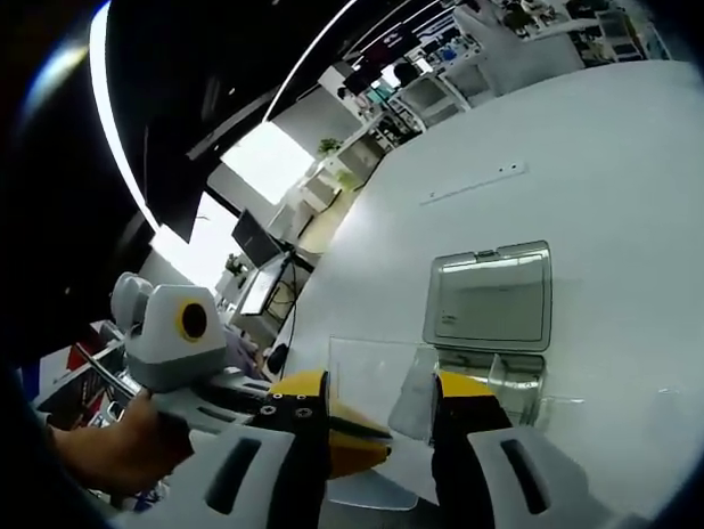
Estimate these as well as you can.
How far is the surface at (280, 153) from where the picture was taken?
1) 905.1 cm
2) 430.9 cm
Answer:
2
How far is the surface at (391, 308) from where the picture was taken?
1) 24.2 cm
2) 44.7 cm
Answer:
2
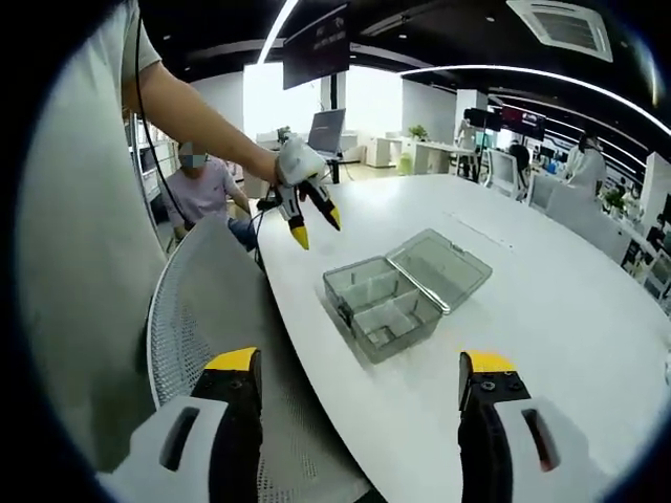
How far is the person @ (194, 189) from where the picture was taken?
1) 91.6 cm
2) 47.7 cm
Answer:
1
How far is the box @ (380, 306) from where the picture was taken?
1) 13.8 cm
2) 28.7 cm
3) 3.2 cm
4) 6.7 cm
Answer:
2
